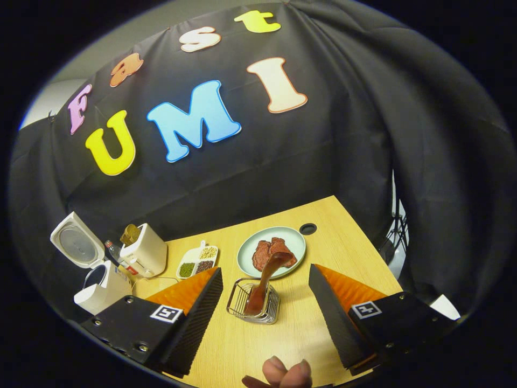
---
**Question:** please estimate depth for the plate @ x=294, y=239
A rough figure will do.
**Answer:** It's 48 cm away.

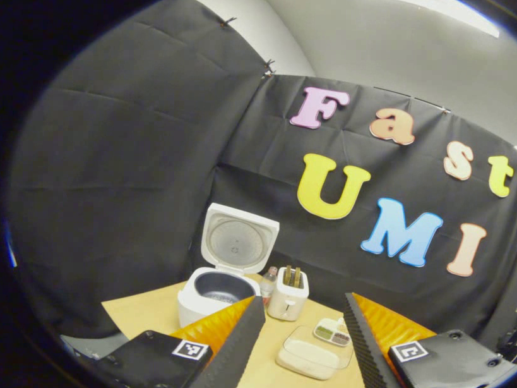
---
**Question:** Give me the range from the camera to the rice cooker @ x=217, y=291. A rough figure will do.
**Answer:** Roughly 70 cm from the viewpoint.

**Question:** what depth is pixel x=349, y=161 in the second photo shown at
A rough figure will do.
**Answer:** About 94 cm.

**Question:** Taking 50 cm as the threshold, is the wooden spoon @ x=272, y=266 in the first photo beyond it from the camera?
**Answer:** nope

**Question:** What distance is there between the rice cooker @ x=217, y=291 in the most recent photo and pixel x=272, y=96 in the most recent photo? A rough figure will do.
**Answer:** It's about 133 cm.

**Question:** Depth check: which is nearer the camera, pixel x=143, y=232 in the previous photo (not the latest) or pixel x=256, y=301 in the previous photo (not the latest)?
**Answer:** Going with pixel x=256, y=301 in the previous photo (not the latest).

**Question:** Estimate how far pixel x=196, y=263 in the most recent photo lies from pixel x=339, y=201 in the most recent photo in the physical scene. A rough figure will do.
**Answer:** 101 cm or so.

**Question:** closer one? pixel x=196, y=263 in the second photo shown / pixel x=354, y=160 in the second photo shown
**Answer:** The closer one is pixel x=354, y=160 in the second photo shown.

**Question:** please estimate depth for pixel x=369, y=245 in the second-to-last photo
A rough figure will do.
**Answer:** Looks like 36 cm.

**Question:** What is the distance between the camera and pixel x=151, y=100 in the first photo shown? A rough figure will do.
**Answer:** The camera is 52 cm from pixel x=151, y=100 in the first photo shown.

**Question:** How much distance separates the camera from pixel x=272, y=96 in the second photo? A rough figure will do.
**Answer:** 125 cm or so.

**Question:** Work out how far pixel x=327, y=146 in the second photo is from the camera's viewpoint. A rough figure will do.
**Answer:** Roughly 101 cm from the viewpoint.

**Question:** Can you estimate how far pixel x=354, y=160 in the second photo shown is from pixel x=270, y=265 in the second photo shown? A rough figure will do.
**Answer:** Best guess: 81 cm.

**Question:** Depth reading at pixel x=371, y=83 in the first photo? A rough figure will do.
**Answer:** 38 cm.

